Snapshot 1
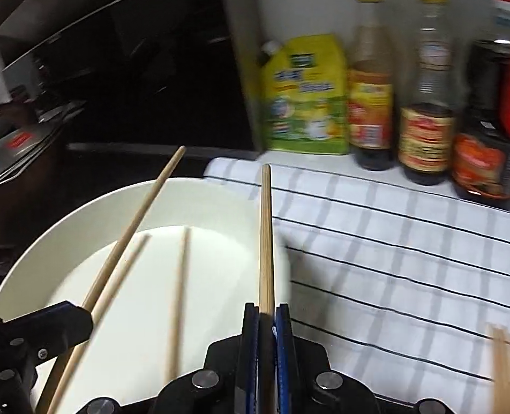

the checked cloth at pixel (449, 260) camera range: 28.6 centimeters
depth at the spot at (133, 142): 64.1 centimeters
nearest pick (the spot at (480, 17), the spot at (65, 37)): the spot at (480, 17)
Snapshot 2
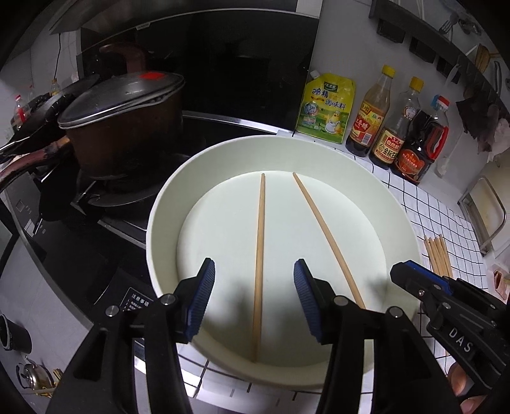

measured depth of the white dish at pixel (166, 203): 17.8 centimeters
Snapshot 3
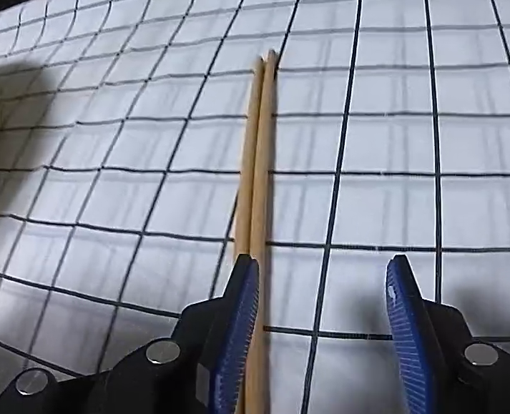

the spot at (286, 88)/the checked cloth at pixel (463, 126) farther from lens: the spot at (286, 88)
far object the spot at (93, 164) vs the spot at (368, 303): the spot at (93, 164)
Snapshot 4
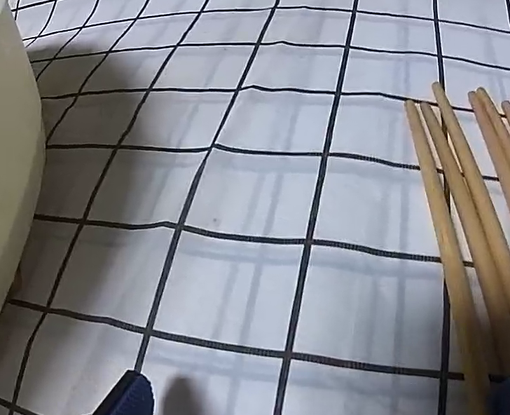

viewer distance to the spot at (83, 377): 12.8 centimeters
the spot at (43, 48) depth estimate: 27.2 centimeters
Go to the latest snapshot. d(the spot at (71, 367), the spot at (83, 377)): 0.6 centimeters
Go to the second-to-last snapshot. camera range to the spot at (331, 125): 22.5 centimeters
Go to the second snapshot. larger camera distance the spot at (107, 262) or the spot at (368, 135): the spot at (368, 135)
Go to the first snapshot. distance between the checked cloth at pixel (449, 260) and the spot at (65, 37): 75.7 centimeters
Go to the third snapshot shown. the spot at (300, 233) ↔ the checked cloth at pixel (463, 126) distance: 9.9 centimeters
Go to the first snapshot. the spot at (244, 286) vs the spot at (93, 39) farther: the spot at (93, 39)
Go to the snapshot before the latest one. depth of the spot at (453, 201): 18.0 centimeters
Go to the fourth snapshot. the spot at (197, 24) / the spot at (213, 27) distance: 1.3 centimeters
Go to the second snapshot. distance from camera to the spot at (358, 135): 39.0 centimeters
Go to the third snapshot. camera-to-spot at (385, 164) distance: 20.2 centimeters
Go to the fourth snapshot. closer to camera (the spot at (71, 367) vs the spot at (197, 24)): the spot at (71, 367)
